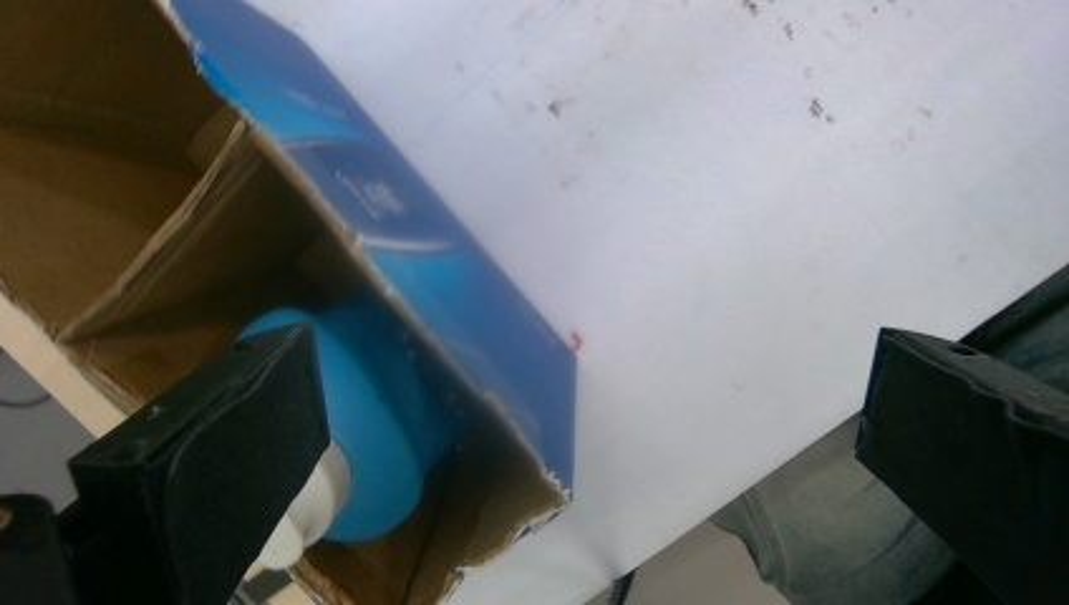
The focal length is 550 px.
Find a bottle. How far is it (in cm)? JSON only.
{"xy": [392, 424], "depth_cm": 17.5}
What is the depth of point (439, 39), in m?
0.30
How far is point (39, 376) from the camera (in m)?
0.37
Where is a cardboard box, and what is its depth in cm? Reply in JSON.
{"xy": [205, 205], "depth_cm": 17.0}
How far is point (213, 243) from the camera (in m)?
0.20
